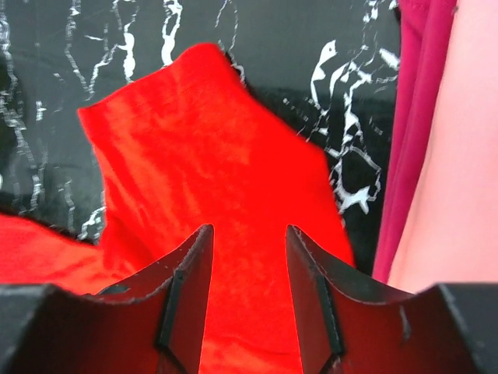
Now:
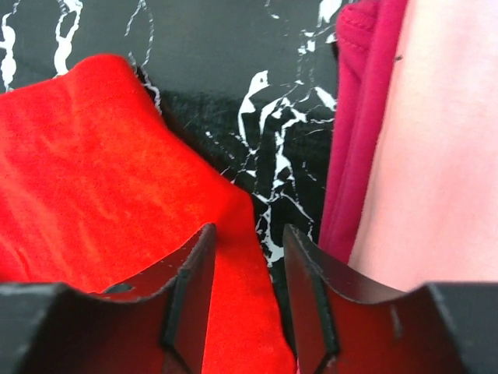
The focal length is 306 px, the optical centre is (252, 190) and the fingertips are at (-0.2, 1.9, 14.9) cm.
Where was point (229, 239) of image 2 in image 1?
[304, 191]
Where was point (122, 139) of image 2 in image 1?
[216, 111]
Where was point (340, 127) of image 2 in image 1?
[403, 82]
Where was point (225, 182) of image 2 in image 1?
[300, 141]
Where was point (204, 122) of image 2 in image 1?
[281, 91]
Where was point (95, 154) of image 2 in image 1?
[195, 125]
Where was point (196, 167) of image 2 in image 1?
[276, 130]
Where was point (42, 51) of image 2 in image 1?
[153, 49]
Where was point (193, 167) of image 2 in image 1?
[274, 130]
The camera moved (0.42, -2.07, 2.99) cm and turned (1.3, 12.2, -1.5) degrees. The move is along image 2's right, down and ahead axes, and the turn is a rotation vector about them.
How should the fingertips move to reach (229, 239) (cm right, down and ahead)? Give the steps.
In image 1: (304, 191)
Lens distortion: small
Without the rotation = (304, 191) rotated by (-1.3, -12.2, 1.5) degrees = (238, 198)
Parallax in y = 198 - 239 = -41 px
Pixels from centre = 198 - 190 = 8 px
Depth = (focal length * move down - pixels from centre * move ahead) / parallax = (306 * (-2.07) - 8 * 2.99) / (-41) = (-633.42 - 23.92) / (-41) = -657.34 / (-41) = 16.0 cm
Right of the camera = (x - centre x) * depth / focal length = (229 - 252) * 16.0 / 306 = -1.2 cm
Down from the camera = (y - centre y) * depth / focal length = (239 - 190) * 16.0 / 306 = 2.6 cm
From the fingertips = (right, down, depth) - fingertips = (-1.2, 2.6, 16.0) - (-0.2, 1.9, 14.9) = (-1.0, 0.7, 1.1) cm
If I closed now, would that point be between the fingertips? maybe
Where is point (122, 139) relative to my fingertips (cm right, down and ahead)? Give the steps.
In image 1: (216, 111)
Lens distortion: small
Without the rotation = (216, 111) rotated by (-1.3, -12.2, 1.5) degrees = (150, 113)
Parallax in x = 150 - 122 = 28 px
Pixels from centre = 150 - 252 = -102 px
Depth = (focal length * move right - pixels from centre * move ahead) / parallax = (306 * 0.42 - (-102) * 2.99) / 28 = (128.52 - (-304.98)) / 28 = 433.5 / 28 = 15.5 cm
Right of the camera = (x - centre x) * depth / focal length = (122 - 252) * 15.5 / 306 = -6.6 cm
Down from the camera = (y - centre y) * depth / focal length = (139 - 190) * 15.5 / 306 = -2.6 cm
From the fingertips = (right, down, depth) - fingertips = (-6.6, -2.6, 15.5) - (-0.2, 1.9, 14.9) = (-6.4, -4.5, 0.6) cm
If I closed now, would that point be between the fingertips? no
